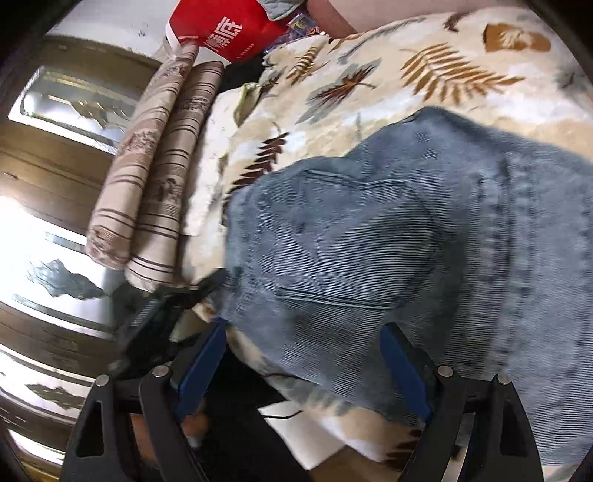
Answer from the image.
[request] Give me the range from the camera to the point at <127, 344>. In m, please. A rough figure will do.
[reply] 0.15 m
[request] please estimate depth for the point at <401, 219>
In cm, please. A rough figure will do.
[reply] 15 cm
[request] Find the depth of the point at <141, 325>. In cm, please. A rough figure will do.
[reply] 16 cm
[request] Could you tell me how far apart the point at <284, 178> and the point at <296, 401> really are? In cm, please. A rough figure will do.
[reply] 21 cm
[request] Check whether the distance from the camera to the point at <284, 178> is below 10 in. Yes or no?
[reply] yes
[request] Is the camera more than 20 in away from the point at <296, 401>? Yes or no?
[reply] no
